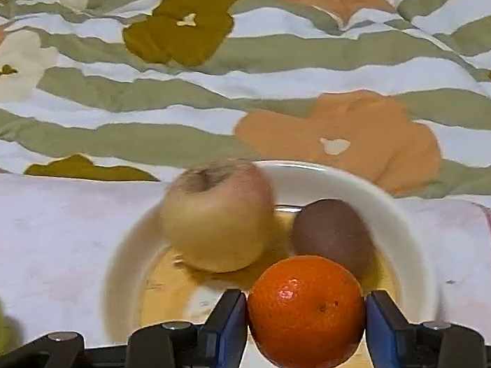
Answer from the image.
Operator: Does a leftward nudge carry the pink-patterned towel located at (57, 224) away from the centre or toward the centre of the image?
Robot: Away from the centre.
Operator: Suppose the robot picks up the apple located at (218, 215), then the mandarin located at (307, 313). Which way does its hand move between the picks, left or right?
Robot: Right.
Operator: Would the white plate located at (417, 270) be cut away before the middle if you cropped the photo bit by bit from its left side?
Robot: No.
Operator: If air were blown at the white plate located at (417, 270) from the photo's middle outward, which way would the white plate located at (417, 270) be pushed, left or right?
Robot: Right.
